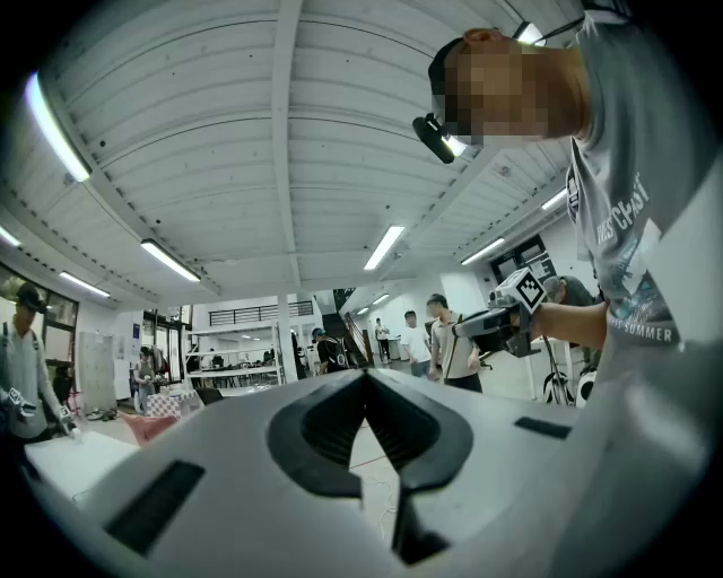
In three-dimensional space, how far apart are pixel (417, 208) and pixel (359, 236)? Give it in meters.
The real-world distance between pixel (417, 208) and pixel (359, 236) is approximately 0.97 meters.
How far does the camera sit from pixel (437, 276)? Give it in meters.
From the viewpoint of this photo, pixel (437, 276) is 3.82 meters away.
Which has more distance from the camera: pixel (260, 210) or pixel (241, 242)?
Given pixel (241, 242) and pixel (260, 210), the farther one from the lens is pixel (241, 242).
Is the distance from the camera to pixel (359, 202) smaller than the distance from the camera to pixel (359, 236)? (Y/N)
Y.
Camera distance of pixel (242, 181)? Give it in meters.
Seen from the camera, pixel (242, 181) lies at a depth of 1.26 meters.
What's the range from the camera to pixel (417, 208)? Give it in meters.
Relative to the camera, pixel (417, 208) sits at a depth of 2.21 meters.
